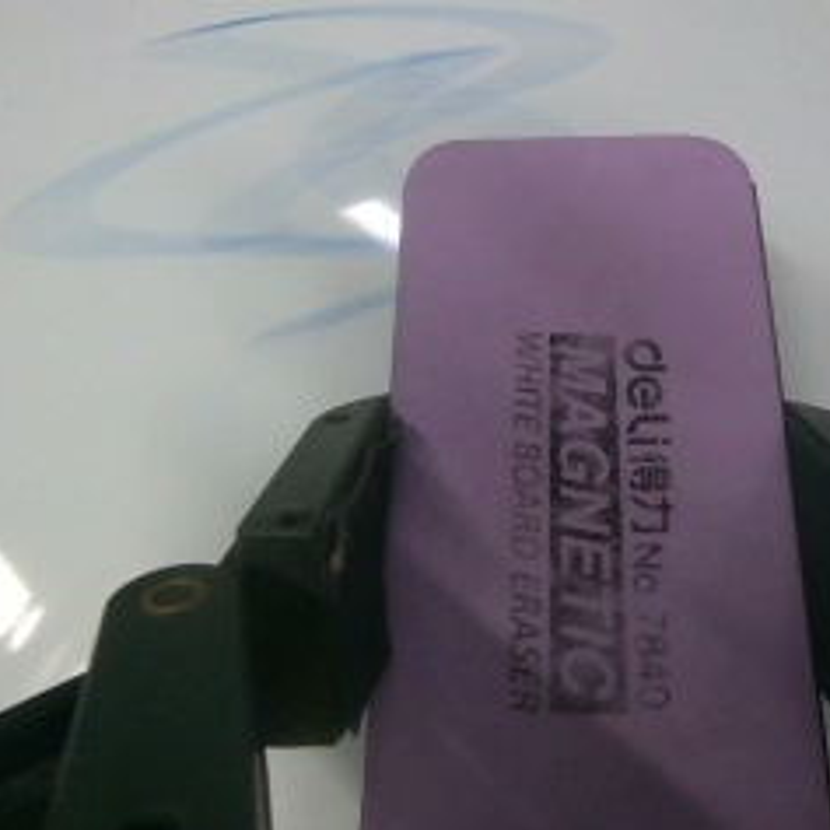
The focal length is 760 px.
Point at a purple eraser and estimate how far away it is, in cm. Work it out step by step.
Location: (593, 709)
Opposite edges: (393, 488), (786, 488)
Size in pixels = 786 - 393 = 393 px
Actual size ≈ 4.4 cm
Depth = focal length · actual size / size in pixels = 760 · 4.4 / 393 = 8.5 cm
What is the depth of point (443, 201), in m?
0.10
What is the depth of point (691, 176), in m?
0.10
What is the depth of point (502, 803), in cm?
7.6
